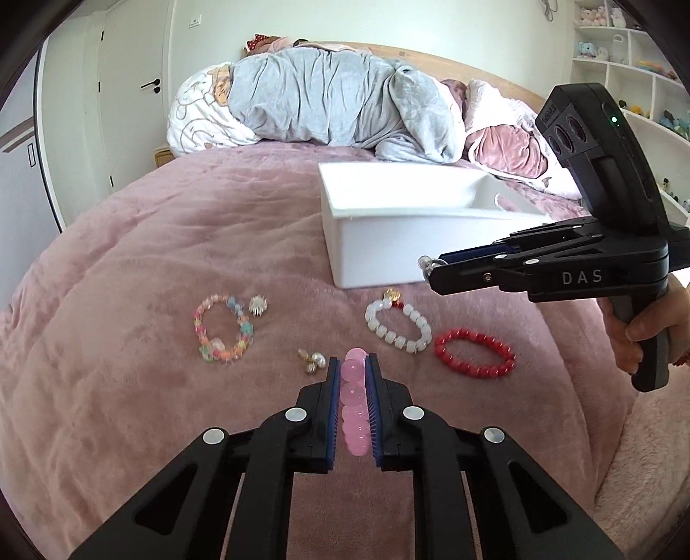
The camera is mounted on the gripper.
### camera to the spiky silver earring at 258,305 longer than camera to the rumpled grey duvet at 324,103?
No

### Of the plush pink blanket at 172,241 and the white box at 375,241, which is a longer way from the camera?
The plush pink blanket

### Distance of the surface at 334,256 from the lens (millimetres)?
271 millimetres

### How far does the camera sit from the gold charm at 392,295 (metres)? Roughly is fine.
0.29 metres

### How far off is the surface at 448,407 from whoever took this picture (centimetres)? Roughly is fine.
19 centimetres

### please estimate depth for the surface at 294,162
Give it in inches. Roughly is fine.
26 inches

